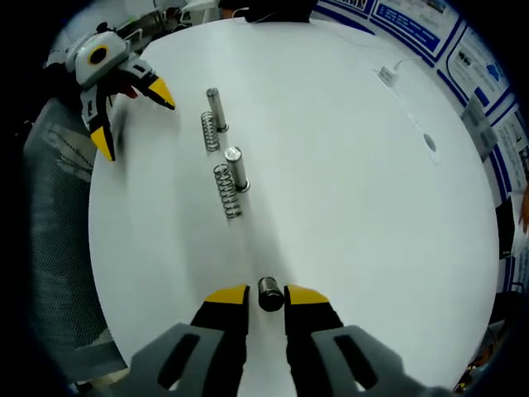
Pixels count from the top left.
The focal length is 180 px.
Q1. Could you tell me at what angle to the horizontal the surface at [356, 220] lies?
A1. 0 deg

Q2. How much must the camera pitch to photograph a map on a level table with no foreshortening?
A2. 17 deg

